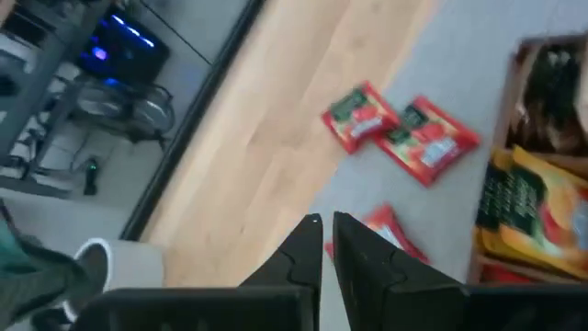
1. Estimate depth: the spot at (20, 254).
11.2 inches
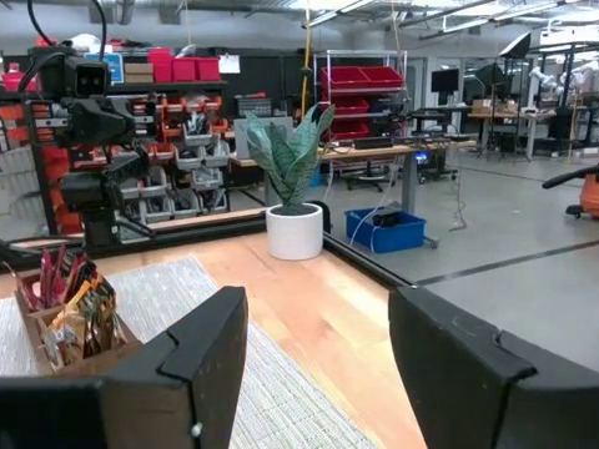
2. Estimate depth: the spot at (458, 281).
104.2 inches
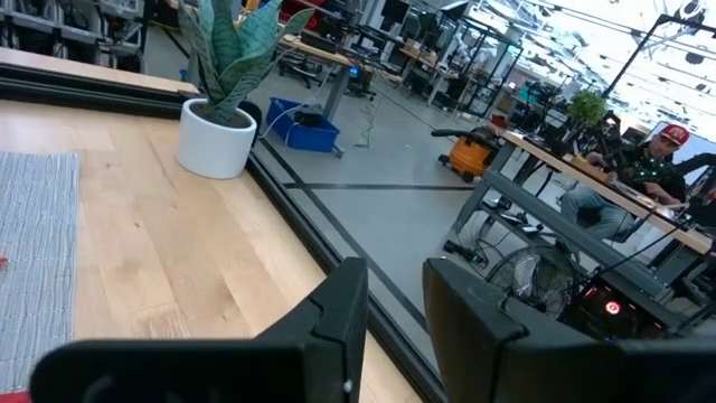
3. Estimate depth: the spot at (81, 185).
14.9 inches
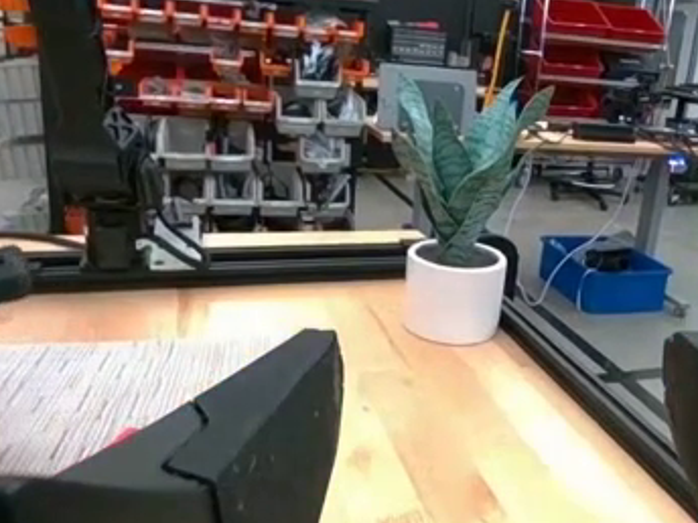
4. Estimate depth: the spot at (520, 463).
17.8 inches
